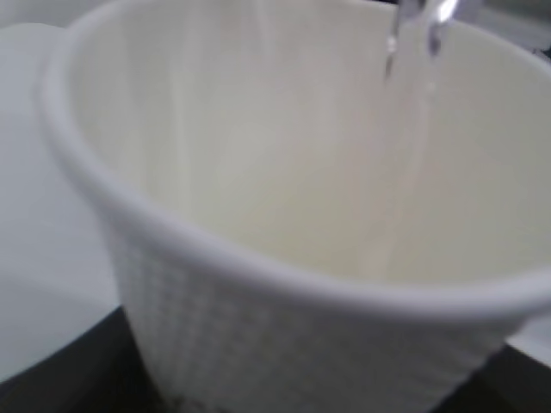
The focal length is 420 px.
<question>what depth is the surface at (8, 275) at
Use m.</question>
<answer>Its depth is about 0.230 m.</answer>
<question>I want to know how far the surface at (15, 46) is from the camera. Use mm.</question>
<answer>Looks like 467 mm.</answer>
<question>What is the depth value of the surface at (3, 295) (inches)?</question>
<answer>Depth: 8.6 in.</answer>
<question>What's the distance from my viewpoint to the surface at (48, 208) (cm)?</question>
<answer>Roughly 27.5 cm.</answer>
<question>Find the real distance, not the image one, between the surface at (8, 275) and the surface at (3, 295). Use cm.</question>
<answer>Straight line: 1.4 cm.</answer>
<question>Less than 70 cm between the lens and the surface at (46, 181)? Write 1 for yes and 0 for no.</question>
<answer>1</answer>
